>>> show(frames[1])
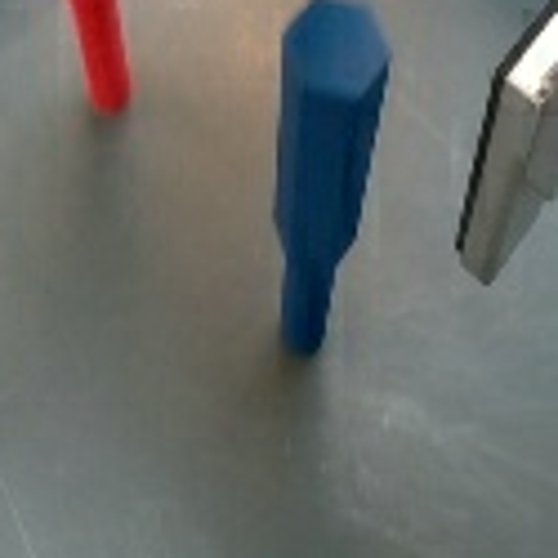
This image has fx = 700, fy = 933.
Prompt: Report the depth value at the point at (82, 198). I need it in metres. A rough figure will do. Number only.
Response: 0.25

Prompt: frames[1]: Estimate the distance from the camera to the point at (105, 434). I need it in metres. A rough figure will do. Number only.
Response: 0.22

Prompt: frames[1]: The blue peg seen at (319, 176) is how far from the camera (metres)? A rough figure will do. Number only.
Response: 0.16

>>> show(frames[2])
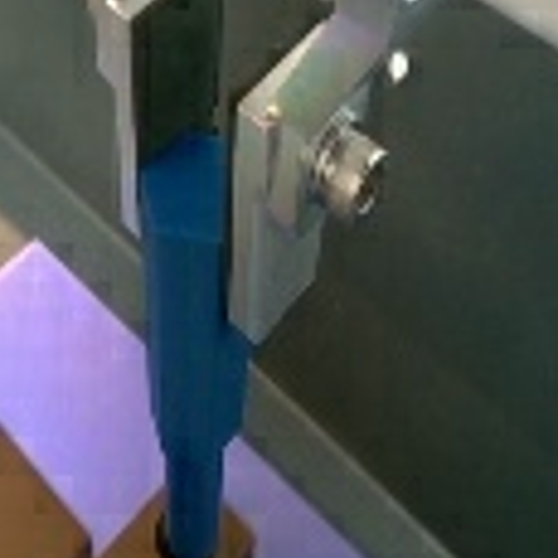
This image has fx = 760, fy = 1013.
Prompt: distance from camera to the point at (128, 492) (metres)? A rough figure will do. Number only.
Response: 0.24

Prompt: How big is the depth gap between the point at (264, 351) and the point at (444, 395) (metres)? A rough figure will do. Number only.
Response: 0.05

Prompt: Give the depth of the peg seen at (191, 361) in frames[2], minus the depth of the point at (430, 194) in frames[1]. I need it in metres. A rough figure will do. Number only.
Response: -0.09

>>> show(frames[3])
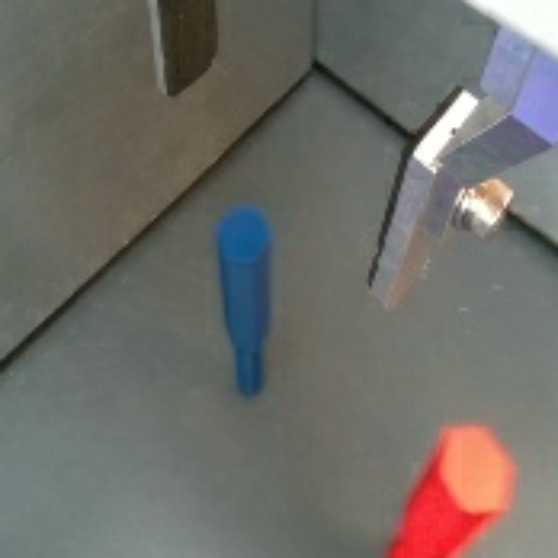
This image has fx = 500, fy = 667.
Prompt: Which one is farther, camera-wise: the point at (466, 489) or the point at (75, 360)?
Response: point at (75, 360)

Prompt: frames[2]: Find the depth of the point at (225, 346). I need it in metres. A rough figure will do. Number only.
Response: 0.16

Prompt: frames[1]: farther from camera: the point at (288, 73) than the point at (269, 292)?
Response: nope

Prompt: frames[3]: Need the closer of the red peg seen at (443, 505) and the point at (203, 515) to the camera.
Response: red peg seen at (443, 505)

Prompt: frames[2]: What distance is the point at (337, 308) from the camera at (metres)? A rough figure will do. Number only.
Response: 0.31

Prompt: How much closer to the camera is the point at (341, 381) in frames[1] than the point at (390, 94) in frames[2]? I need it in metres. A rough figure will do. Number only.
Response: 0.06

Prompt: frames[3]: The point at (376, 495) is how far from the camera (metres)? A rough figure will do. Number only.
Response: 0.26

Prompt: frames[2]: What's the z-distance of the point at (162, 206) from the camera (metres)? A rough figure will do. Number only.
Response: 0.15

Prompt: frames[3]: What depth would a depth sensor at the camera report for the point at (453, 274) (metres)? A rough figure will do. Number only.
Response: 0.32

